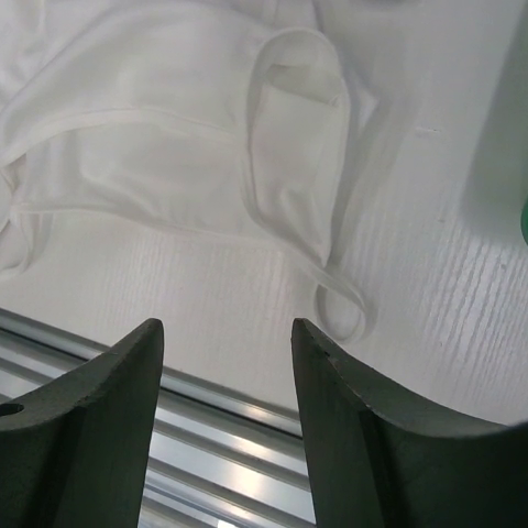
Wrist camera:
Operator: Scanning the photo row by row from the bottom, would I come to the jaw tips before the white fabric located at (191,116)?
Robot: yes
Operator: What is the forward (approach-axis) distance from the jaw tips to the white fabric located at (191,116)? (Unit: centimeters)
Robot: 14.7 centimeters
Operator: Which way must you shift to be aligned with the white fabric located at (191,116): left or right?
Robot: left
